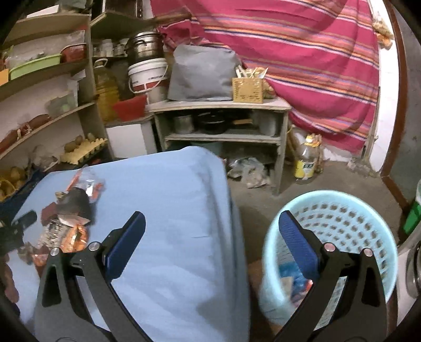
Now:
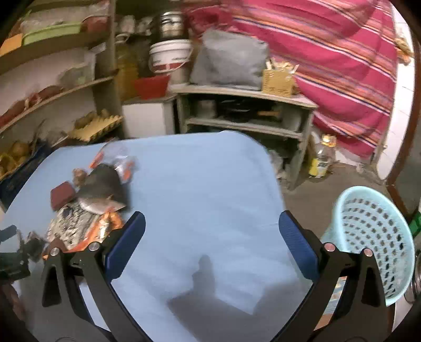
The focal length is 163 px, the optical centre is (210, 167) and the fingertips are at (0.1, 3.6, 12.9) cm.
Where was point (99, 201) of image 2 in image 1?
[72, 217]
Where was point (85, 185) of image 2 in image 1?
[62, 205]
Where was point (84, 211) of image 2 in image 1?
[62, 225]
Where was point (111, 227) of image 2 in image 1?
[78, 236]
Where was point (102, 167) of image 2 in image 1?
[74, 190]
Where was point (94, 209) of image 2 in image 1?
[69, 223]
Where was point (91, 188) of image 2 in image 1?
[66, 207]
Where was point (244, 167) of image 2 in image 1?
[189, 183]
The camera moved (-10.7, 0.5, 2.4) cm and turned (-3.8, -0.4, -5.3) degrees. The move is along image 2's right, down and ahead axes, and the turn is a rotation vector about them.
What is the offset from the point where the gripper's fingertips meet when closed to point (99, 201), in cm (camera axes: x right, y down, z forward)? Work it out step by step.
Same point in image 1: (72, 217)
Lens distortion: too large to triangulate
Estimated depth: about 20.6 cm
Right of the camera: about -17.3 cm
Down from the camera: about 5.3 cm
Offset = (right, down, depth) - fingertips = (-17.3, 5.3, 20.6) - (0.1, 3.6, 12.9) = (-17.4, 1.7, 7.7) cm
Between the fingers? no
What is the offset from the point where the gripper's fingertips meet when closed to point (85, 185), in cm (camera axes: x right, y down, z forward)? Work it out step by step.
Same point in image 1: (62, 205)
Lens distortion: too large to triangulate
Estimated depth: about 20.3 cm
Right of the camera: about -20.0 cm
Down from the camera: about 2.9 cm
Offset = (right, down, depth) - fingertips = (-20.0, 2.9, 20.3) - (0.1, 3.6, 12.9) = (-20.1, -0.7, 7.4) cm
Between the fingers? no
